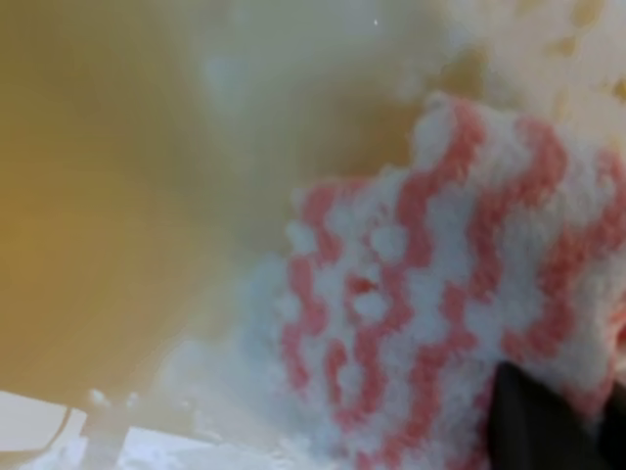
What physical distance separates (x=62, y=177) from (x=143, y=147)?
0.02 metres

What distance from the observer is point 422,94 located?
5.39 inches

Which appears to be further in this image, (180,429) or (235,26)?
(180,429)

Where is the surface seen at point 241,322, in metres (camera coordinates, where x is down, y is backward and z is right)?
(0.018, -0.155, -0.016)

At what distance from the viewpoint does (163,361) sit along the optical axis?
0.16 meters

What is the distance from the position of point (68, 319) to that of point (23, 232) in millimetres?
24

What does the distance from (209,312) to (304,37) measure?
0.07 m

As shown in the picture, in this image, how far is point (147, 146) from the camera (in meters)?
0.14

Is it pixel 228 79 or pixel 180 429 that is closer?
pixel 228 79

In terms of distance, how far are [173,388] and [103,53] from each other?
85mm

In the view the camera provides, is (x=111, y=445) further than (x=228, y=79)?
Yes

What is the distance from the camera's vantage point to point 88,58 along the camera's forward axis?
12.9 centimetres

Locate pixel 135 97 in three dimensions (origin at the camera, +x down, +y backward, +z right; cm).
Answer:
(-3.4, -13.2, -3.7)

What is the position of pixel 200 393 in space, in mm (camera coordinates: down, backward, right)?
(38, -161, -28)

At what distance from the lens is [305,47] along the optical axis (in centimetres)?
13.1

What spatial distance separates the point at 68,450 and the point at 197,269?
6.5cm

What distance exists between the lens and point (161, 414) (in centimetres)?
16.3

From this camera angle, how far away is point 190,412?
16.3cm

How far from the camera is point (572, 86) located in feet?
0.46

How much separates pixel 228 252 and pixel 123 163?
32mm

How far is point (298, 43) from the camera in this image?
131 millimetres
